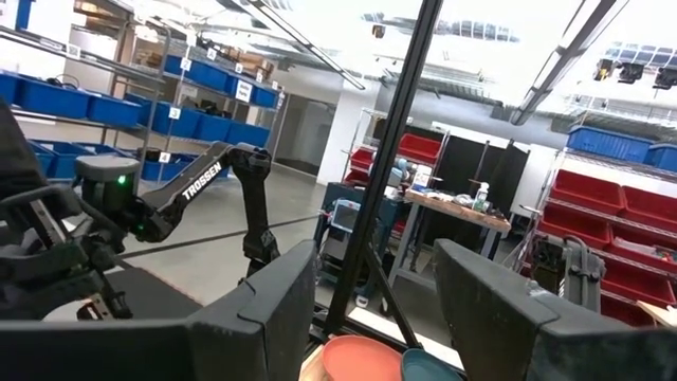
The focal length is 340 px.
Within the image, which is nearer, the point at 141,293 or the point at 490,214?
the point at 141,293

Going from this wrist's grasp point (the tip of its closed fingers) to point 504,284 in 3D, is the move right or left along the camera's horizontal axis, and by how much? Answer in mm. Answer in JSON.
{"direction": "right", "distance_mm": 25}

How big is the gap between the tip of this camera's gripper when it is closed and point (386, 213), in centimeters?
255.8

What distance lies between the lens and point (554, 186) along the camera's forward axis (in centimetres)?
325.5

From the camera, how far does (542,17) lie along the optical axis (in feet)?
10.601

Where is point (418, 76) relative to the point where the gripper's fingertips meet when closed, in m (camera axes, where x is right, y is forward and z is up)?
(0.158, 0.624, 0.267)

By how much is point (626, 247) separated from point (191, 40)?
174.48 inches

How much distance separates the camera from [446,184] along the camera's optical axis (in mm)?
3753

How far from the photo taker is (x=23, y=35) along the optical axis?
2.185 metres

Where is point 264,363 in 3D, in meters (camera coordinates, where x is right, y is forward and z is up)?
(-0.013, 0.058, -0.029)

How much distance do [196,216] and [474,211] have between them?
2838 mm

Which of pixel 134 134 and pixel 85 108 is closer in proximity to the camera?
pixel 85 108

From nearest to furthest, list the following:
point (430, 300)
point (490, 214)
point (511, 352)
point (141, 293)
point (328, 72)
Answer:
point (511, 352)
point (141, 293)
point (490, 214)
point (430, 300)
point (328, 72)

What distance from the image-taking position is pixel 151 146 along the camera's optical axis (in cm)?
351.8

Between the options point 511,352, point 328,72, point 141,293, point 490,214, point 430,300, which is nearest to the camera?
point 511,352

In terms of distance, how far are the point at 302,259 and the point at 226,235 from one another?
3543 millimetres

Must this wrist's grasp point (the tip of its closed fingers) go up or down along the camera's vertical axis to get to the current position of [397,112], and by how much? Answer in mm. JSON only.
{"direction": "up", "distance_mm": 190}

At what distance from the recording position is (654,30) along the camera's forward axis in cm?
299.3

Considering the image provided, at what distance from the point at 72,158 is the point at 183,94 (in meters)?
1.181

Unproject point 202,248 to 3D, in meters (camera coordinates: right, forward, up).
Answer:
(-1.206, 2.993, -0.488)

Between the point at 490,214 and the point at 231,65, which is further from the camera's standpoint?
the point at 231,65

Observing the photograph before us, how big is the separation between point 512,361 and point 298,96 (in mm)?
5980

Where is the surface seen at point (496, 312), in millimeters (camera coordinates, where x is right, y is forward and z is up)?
(32, 70, -25)

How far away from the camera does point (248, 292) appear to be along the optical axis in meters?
0.068

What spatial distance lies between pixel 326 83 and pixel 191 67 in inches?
108.81

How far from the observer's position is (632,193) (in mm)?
3131

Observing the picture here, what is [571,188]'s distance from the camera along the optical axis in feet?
10.590
